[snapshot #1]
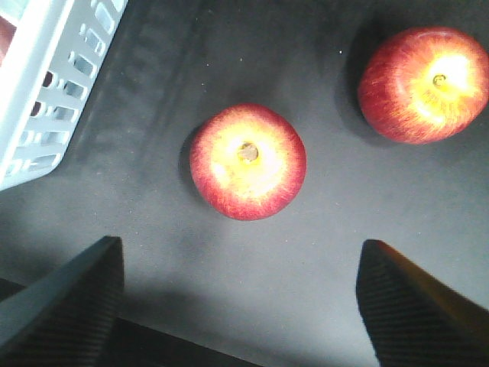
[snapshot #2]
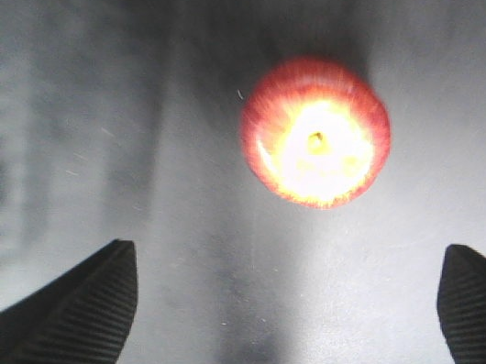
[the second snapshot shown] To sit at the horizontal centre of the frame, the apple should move left.
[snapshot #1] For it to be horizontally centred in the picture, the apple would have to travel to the left.
